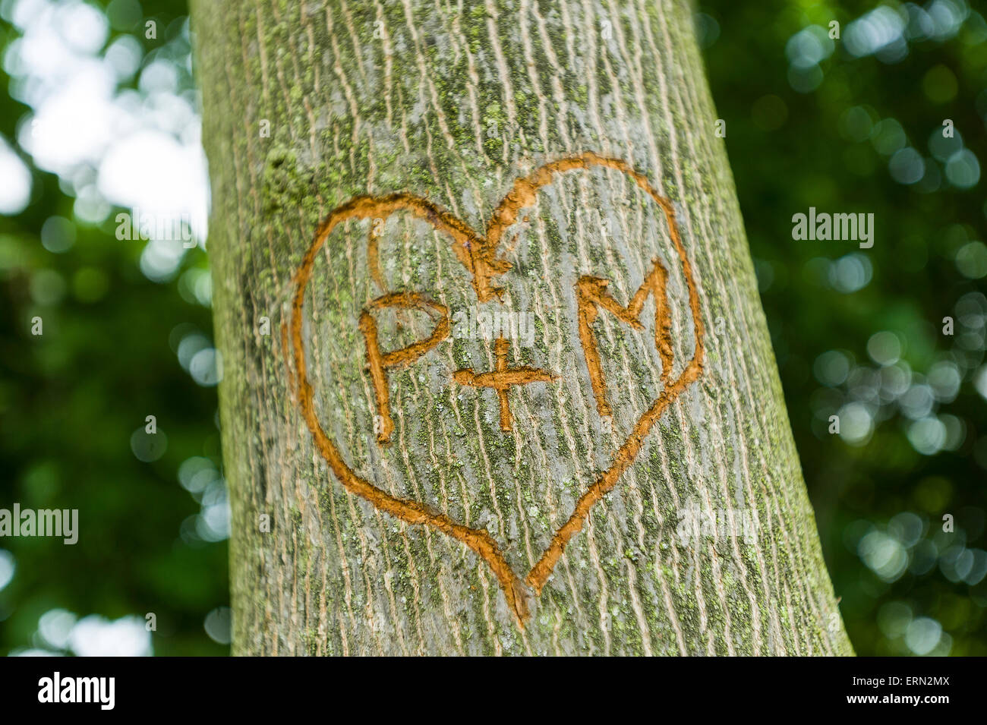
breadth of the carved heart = 15.9 centimeters.
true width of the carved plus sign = 3.9 centimeters.
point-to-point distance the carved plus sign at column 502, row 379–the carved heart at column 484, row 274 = 4.2 centimeters.
